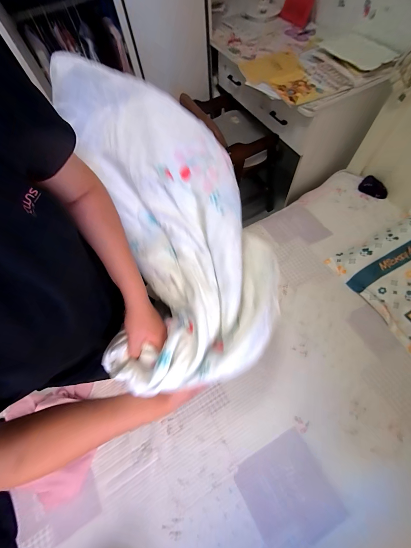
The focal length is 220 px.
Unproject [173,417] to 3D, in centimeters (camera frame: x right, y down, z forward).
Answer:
(-11.0, 49.5, 76.1)

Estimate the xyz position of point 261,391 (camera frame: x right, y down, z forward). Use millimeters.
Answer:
(195, 409, 767)

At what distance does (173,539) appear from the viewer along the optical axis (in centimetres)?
63.2

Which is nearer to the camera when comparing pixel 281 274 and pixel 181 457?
pixel 181 457

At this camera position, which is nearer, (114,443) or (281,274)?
(114,443)

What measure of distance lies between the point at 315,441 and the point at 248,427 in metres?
0.21

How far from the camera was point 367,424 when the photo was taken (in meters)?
0.71

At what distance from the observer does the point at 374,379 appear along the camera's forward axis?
758 millimetres

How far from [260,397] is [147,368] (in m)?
0.53

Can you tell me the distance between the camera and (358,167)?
1.06m

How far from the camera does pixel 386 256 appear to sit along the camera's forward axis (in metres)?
0.86

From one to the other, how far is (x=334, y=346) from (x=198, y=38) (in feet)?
4.91

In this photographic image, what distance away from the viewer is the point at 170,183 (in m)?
0.44

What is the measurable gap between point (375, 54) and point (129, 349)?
1.44 m

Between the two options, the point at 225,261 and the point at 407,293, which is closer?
the point at 225,261

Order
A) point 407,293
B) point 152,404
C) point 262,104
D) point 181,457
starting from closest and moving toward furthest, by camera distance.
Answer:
point 152,404
point 181,457
point 407,293
point 262,104

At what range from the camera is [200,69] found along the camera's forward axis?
45.00 inches

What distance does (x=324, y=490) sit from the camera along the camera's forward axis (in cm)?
64.1

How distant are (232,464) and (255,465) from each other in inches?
2.76

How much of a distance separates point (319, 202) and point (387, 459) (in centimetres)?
99.3

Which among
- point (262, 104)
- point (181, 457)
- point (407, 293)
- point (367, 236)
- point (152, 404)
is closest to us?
point (152, 404)

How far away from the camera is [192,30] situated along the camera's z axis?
3.364 feet

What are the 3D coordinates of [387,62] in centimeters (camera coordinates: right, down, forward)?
(70.4, -81.9, 85.4)
